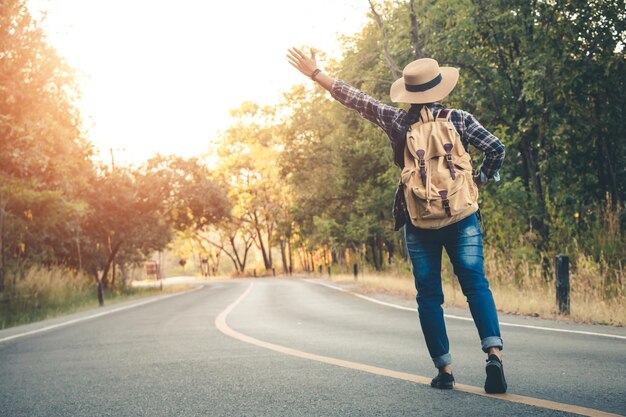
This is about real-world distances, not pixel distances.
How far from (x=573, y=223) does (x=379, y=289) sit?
867cm

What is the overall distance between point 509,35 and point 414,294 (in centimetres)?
687

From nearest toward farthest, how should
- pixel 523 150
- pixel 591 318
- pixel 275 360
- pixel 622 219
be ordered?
pixel 275 360 < pixel 591 318 < pixel 622 219 < pixel 523 150

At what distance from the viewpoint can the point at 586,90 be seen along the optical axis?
12109mm

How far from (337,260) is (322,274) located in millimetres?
3275

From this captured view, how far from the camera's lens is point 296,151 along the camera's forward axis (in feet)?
118

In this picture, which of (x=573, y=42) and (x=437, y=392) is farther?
(x=573, y=42)

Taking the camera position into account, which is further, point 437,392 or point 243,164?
point 243,164

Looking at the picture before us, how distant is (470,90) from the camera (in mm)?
15336

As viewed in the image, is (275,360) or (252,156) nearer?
(275,360)

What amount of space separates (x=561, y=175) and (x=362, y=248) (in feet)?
80.5

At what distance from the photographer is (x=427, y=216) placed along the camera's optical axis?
12.3 feet

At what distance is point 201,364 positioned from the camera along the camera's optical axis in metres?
5.82

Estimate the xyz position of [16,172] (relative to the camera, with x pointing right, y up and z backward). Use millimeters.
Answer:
(-8833, 1072, -18703)

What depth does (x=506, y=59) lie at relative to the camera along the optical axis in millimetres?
15031

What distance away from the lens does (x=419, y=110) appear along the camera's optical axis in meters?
4.00

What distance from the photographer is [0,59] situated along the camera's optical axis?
1581 centimetres

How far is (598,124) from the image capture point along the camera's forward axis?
12.0 m

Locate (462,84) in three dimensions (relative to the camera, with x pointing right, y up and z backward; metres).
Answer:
(3.68, 3.05, -15.45)

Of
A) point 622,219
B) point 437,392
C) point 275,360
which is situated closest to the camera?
point 437,392

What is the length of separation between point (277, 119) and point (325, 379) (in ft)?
148

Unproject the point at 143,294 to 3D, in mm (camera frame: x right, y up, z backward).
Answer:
(-8146, -4133, -30172)

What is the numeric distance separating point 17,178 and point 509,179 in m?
13.9
